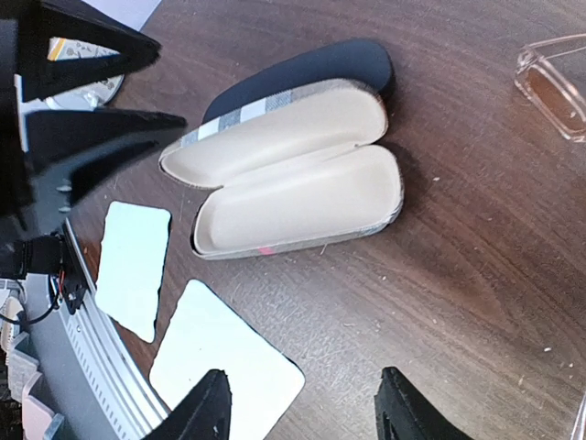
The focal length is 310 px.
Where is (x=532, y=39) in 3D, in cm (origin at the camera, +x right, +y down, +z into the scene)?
(17.4, -13.2, 15.8)

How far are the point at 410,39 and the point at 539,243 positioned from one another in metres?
0.17

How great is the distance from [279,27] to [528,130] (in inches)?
9.41

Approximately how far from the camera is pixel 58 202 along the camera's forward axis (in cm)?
9.2

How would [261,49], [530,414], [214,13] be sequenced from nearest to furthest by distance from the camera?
[530,414]
[261,49]
[214,13]

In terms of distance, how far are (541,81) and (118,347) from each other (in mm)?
460

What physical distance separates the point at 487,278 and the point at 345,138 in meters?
0.12

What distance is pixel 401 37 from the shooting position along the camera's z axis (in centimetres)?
20.8

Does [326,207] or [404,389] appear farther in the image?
[326,207]

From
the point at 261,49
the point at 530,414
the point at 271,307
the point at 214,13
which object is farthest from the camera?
the point at 214,13

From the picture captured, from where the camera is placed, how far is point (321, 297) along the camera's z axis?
206 millimetres

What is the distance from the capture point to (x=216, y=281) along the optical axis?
0.25m

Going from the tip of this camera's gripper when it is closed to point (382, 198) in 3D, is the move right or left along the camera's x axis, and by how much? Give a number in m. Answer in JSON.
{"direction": "right", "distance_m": 0.046}

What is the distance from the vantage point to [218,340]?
23.9 cm

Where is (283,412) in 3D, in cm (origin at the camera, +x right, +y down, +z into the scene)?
(-1.1, 14.7, 20.3)

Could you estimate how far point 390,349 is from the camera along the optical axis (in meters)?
0.18

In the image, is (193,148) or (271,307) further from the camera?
(271,307)

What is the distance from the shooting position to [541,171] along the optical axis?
0.15 m

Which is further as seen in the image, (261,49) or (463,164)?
(261,49)

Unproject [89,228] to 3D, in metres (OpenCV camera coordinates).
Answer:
(-0.295, 0.015, 0.372)

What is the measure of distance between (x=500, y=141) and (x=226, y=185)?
0.20 meters

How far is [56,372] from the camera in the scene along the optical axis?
1.262ft

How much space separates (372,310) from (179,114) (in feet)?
0.91

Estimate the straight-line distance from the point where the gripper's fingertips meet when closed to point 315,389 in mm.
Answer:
123

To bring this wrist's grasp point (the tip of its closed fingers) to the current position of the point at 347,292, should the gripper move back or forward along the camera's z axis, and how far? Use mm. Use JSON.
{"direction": "forward", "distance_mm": 106}

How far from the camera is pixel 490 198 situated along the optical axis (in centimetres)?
16.6

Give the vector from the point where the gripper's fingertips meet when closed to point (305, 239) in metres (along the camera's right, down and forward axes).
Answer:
(0.003, -0.042, 0.090)
